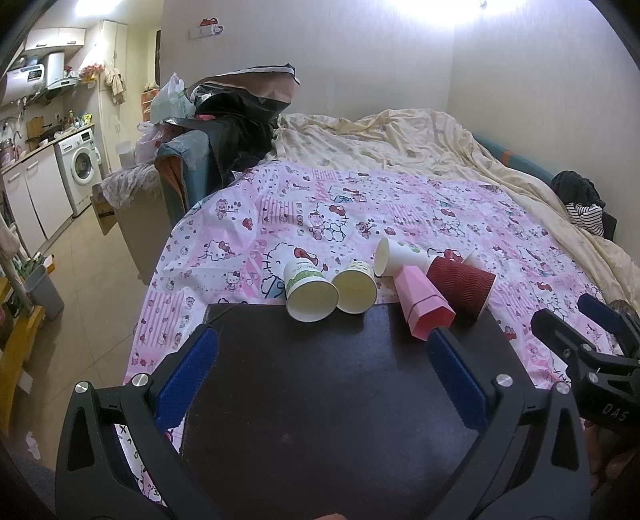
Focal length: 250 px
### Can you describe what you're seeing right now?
Several paper cups lie on their sides at the edge of a dark surface in front of a bed with a pink cartoon-print sheet, with a kitchen area off to the left.

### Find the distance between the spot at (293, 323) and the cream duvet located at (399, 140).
1279 mm

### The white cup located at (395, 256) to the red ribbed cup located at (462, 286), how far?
124 mm

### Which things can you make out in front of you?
Cups, a bed, a printed sheet, a cream blanket, bags, a washing machine, cabinets

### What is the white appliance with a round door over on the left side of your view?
It is a front-loading washing machine.

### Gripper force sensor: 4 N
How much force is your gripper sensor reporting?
4 N

